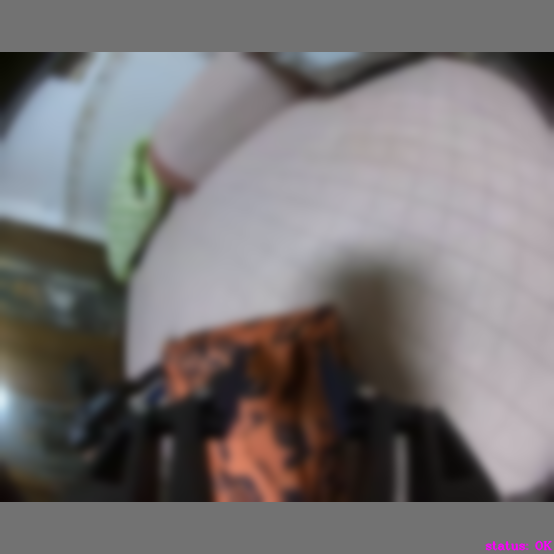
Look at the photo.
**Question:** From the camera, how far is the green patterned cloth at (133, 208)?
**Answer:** Estimated at 48.9 cm.

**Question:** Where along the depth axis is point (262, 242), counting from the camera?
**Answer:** Close to 25.0 cm.

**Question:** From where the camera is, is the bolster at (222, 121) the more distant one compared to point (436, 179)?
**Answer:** Yes.

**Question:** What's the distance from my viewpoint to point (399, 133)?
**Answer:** Maybe 14.3 cm.

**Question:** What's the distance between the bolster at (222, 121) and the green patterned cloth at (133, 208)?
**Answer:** Somewhere around 36.0 cm.

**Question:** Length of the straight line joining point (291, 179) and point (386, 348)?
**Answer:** That's roughly 22.1 cm.

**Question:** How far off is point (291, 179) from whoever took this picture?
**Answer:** Depth: 24.0 cm.

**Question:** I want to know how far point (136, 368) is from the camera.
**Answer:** Its depth is about 55.9 cm.

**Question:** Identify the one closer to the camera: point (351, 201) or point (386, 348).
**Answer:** That's point (386, 348).

